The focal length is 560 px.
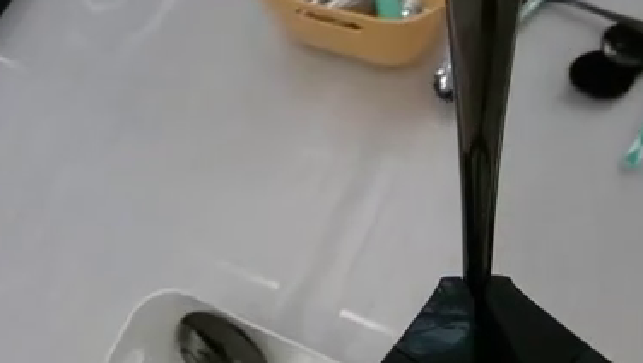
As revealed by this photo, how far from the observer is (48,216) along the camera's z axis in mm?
431

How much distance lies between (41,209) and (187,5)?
7.51 inches

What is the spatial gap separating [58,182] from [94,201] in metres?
0.033

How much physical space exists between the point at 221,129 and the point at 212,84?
0.127 feet

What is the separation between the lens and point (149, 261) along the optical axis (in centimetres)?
40.7

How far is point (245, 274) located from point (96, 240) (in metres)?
0.111

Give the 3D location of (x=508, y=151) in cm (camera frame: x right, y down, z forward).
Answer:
(13.6, -2.2, 38.9)

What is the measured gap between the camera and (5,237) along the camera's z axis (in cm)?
43.0

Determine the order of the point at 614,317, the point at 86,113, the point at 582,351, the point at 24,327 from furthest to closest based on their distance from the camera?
1. the point at 86,113
2. the point at 24,327
3. the point at 614,317
4. the point at 582,351

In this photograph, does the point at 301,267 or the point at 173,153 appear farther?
the point at 173,153

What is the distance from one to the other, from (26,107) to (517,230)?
380mm

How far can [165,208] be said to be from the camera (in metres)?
0.418

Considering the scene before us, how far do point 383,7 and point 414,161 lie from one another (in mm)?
115

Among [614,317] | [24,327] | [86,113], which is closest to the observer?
[614,317]

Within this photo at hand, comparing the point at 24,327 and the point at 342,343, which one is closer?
the point at 342,343

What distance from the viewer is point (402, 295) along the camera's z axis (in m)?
0.368

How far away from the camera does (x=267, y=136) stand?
1.392 feet

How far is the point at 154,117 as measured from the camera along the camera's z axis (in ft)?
1.458

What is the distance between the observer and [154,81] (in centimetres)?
45.5

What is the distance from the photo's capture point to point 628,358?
0.328 meters

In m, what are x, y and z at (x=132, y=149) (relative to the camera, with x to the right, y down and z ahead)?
(-0.137, -0.023, 0.438)

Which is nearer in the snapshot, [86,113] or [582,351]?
[582,351]

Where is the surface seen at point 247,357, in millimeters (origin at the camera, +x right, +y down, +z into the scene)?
(-44, 107, 343)
